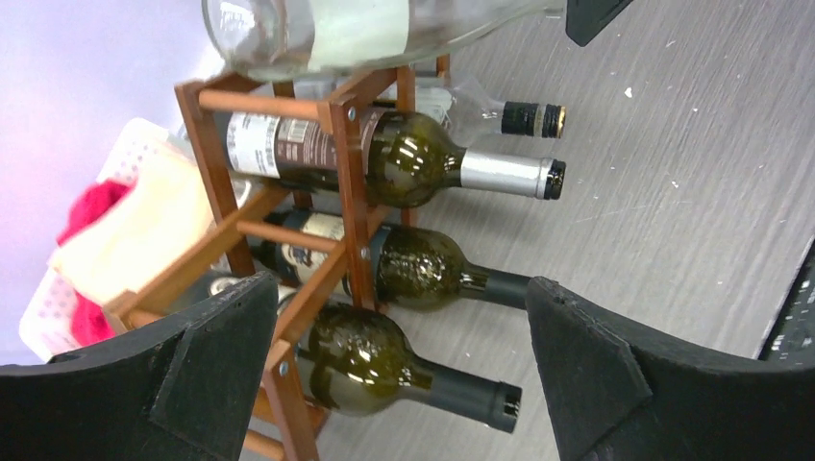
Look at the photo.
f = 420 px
**Question:** How far apart sideways are the gripper tips and the wine rack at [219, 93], and in what direction?
**Answer:** 12.4 cm left

**Question:** What's the horizontal offset of the wine bottle at [426, 276] from the tool tip in this view?
**Answer:** 1.8 cm right

**Question:** how far do the fingers have to go forward to get to the wine rack
**Answer:** 17.0 cm

**Question:** How far is the wine bottle at [426, 276] from me, looking through this camera?
**Answer:** 34.2 cm

